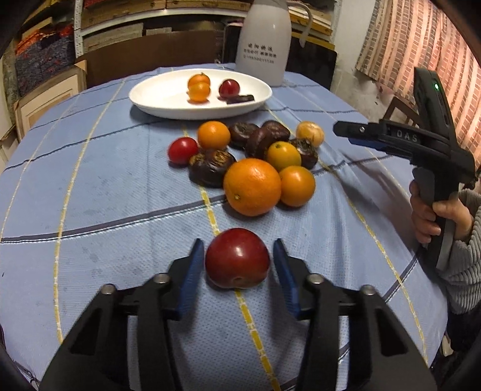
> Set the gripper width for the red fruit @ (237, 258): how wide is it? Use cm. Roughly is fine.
approx. 4 cm
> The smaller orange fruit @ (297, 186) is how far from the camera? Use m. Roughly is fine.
approx. 0.15 m
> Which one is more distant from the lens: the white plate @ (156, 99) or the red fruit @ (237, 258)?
the white plate
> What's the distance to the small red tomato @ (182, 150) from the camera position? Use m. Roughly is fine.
approx. 0.17 m
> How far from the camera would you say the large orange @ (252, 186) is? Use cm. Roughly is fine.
approx. 13 cm
